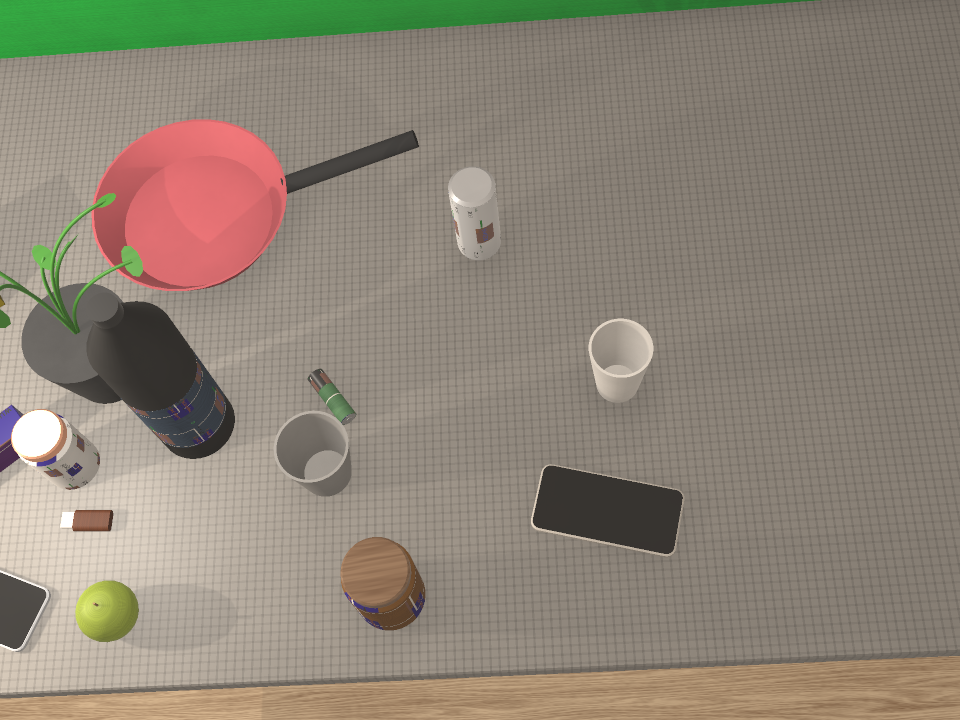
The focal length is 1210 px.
In this image, the depth of the battery at (x=331, y=396) is roughly 138 centimetres.
Along the camera's viewing axis, the phone at (x=608, y=510) is 132 centimetres out.
Of the pan at (x=205, y=200) and the spot at pixel (x=653, y=524), the one with the larger depth is the pan at (x=205, y=200).
